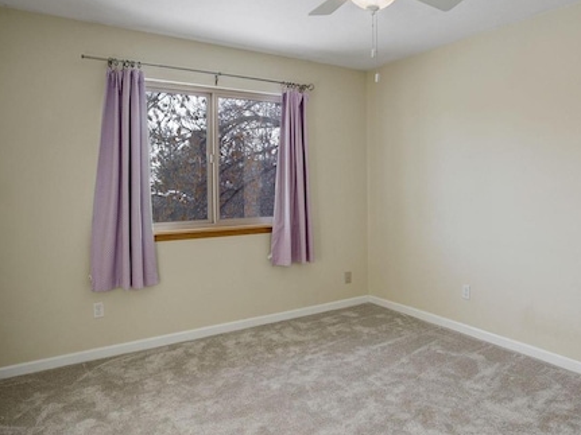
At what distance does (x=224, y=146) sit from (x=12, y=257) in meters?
1.71

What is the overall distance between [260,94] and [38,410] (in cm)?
281

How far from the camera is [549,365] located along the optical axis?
2.94 meters

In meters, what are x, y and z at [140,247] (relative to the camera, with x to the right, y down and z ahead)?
(-1.08, 0.21, 3.46)

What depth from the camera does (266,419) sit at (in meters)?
2.48

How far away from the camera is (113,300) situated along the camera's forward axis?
353 cm

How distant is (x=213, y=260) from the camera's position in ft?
12.8

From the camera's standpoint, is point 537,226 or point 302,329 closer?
point 537,226

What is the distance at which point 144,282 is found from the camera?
3545mm

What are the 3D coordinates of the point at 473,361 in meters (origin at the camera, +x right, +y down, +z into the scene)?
(1.29, 1.01, 3.07)

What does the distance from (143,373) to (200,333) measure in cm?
71

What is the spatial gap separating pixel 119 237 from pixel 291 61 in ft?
7.04

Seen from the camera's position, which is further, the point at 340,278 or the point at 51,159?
the point at 340,278

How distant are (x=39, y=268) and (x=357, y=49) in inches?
116

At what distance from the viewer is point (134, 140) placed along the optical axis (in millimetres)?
3407

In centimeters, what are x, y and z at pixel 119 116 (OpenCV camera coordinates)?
(-121, -73, 337)

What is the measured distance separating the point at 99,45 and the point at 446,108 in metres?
2.73

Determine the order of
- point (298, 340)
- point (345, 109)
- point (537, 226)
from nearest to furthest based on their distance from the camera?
point (537, 226)
point (298, 340)
point (345, 109)

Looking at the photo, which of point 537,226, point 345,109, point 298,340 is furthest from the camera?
point 345,109

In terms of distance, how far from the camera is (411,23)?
3163mm

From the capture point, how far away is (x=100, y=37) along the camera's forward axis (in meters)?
3.38

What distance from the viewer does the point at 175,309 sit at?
3.75 meters

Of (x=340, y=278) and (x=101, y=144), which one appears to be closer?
(x=101, y=144)
